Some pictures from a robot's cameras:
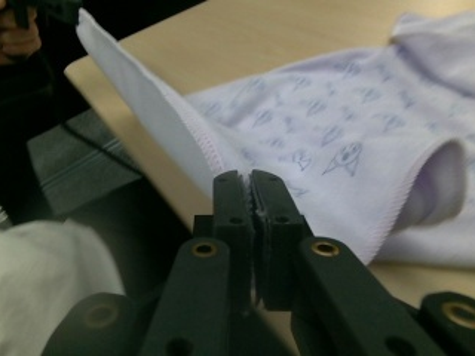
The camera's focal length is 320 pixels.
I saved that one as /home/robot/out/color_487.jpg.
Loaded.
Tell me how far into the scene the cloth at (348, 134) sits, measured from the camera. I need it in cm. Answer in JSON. {"value_cm": 33}
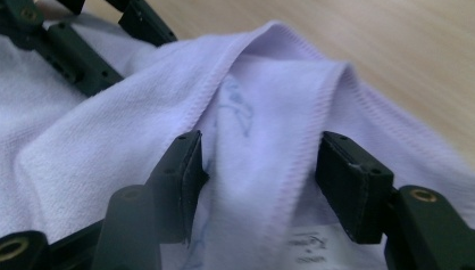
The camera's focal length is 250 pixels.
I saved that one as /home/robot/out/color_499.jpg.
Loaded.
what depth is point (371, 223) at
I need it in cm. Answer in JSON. {"value_cm": 7}
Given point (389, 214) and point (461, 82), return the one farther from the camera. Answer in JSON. {"value": "point (461, 82)"}
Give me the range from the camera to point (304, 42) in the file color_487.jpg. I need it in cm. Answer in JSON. {"value_cm": 48}
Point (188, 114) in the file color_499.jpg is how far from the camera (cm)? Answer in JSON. {"value_cm": 10}
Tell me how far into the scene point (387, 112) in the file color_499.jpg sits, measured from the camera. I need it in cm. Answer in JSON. {"value_cm": 13}
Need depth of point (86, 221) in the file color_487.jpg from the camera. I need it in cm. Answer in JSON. {"value_cm": 39}
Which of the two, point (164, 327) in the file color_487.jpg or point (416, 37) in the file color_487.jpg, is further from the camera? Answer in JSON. {"value": "point (416, 37) in the file color_487.jpg"}
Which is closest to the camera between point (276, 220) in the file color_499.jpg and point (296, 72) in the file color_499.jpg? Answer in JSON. {"value": "point (276, 220) in the file color_499.jpg"}
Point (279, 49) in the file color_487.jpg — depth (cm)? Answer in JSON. {"value_cm": 48}
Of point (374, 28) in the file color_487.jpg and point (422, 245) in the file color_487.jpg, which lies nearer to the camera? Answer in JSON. {"value": "point (422, 245) in the file color_487.jpg"}
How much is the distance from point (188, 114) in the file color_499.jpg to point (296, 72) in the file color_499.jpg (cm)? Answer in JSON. {"value_cm": 5}
